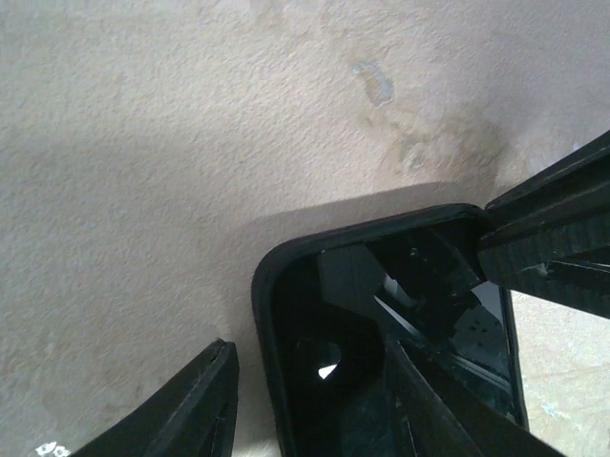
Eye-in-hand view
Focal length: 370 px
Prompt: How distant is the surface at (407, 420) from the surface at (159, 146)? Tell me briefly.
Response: approx 3.3 inches

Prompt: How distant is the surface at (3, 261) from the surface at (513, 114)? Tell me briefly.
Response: approx 5.9 inches

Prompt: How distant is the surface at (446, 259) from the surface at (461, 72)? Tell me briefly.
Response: approx 2.4 inches

